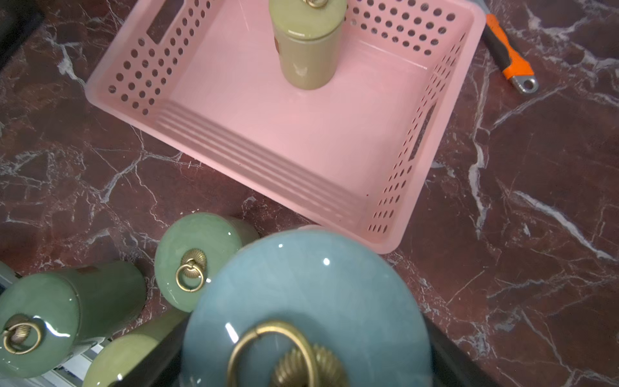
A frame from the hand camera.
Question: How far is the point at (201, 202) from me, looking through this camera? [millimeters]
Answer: 286 mm

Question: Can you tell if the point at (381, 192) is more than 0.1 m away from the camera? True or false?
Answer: true

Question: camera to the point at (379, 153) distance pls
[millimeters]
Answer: 284 mm

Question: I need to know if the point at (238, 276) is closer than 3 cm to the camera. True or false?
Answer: false

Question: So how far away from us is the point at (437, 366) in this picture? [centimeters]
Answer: 6.9 cm

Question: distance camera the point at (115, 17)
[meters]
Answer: 0.332 m

